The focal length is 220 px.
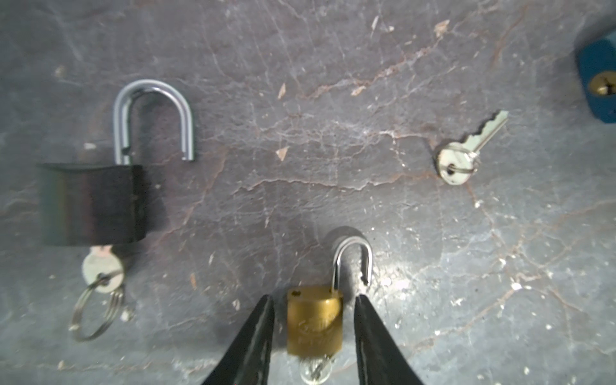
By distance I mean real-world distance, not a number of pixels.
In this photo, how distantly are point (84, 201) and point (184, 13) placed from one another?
3.02 inches

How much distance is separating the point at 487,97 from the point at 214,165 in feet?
0.424

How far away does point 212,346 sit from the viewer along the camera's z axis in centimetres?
9.9

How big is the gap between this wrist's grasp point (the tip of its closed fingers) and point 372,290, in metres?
0.032

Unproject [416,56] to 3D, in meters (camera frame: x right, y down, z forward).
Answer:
(0.047, -0.054, 0.097)

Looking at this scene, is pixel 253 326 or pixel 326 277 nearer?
pixel 253 326

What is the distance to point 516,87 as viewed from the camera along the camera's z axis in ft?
0.337

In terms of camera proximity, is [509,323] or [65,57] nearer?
[65,57]

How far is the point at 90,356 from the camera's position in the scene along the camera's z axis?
0.308ft

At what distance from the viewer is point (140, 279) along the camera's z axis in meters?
0.093

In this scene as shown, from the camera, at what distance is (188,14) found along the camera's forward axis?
86mm

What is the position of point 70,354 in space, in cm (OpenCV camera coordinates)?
(-10.5, 6.8, 9.3)

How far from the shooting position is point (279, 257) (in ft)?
0.323

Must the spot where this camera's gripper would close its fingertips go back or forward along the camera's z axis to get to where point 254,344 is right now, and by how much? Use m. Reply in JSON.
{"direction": "back", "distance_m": 0.028}

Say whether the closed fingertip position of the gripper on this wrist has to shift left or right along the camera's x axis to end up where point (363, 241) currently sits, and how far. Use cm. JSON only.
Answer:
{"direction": "right", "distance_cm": 2.5}

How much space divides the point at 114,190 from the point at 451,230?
0.476 ft

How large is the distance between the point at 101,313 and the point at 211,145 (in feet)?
0.273

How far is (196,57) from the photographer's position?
0.287ft

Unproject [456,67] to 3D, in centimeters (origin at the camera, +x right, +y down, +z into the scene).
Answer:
(6.7, -5.1, 9.9)

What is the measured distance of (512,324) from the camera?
0.376 feet

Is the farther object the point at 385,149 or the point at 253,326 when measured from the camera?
the point at 385,149

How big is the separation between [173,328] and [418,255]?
0.118m

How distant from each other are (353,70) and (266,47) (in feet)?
0.125

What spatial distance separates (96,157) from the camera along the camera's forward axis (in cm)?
8.7

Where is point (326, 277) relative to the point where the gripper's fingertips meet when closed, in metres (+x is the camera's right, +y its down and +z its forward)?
(0.008, -0.010, 0.008)
